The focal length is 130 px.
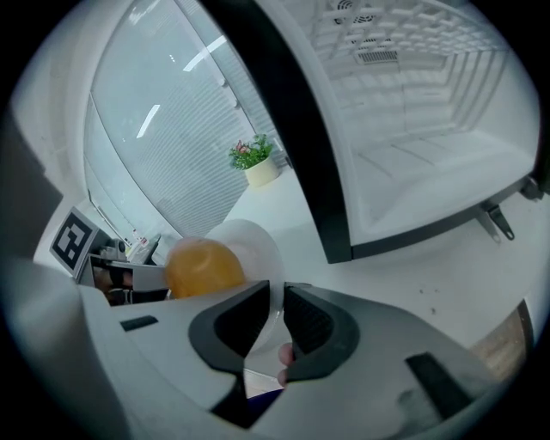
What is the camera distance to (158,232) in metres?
1.188

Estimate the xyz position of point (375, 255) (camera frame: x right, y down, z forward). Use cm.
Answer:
(9.9, 3.8, 10.7)

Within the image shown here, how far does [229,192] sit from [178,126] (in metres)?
0.450

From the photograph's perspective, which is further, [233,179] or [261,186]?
[233,179]

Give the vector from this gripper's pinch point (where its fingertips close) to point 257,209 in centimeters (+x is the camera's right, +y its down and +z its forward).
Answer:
(-4.1, -7.3, 21.9)

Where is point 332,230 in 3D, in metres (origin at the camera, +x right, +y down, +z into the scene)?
(0.038, 0.009, 0.083)

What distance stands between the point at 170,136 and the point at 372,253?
35.64 inches

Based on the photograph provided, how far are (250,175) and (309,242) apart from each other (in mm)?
366

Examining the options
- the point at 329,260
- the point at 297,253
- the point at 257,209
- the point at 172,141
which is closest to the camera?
the point at 329,260

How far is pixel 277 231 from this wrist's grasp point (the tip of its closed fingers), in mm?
114

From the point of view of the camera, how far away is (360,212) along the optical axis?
74 millimetres

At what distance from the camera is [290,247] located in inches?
6.86

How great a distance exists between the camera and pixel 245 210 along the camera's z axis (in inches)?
13.89

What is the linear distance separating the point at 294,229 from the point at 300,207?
5.8 cm

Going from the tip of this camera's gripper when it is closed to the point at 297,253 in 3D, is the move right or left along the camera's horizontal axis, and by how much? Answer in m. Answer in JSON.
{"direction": "right", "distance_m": 0.034}

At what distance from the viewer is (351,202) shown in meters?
0.069

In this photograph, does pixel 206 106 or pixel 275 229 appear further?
pixel 206 106

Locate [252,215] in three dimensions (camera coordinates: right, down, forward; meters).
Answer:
(-0.058, -0.004, 0.312)

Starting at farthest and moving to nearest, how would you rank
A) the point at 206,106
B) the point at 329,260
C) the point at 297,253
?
the point at 206,106
the point at 297,253
the point at 329,260

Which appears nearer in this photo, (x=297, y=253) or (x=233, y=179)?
(x=297, y=253)

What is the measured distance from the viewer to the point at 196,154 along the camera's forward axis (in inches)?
22.64

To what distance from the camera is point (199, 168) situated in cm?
62.9

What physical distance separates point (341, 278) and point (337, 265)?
0.052 feet

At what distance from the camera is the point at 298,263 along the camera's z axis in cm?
14.8

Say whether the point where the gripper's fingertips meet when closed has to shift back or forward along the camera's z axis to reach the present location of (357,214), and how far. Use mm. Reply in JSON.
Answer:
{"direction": "back", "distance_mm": 33}

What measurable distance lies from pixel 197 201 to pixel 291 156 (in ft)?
2.970

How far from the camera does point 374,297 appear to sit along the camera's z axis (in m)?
0.082
